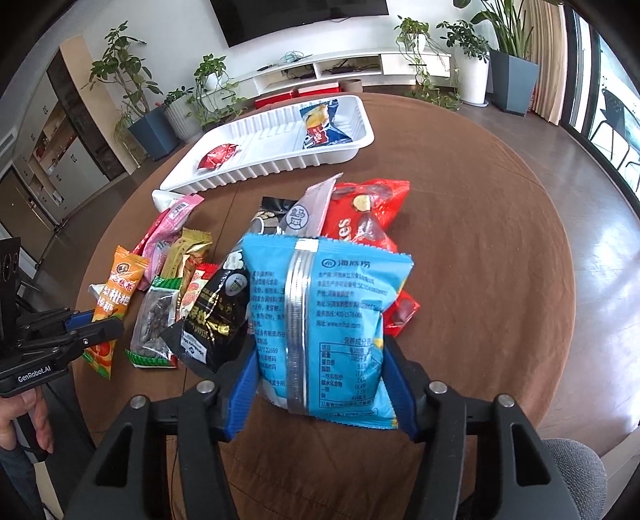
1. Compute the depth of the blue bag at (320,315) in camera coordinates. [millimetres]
~94 mm.
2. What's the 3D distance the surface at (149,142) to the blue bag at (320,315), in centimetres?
~251 cm.
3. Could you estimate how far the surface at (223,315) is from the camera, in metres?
~0.13 m.
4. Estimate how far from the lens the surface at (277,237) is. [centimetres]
~11 cm.
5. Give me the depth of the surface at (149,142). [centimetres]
~158 cm.
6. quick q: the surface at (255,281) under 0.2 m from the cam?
Yes.
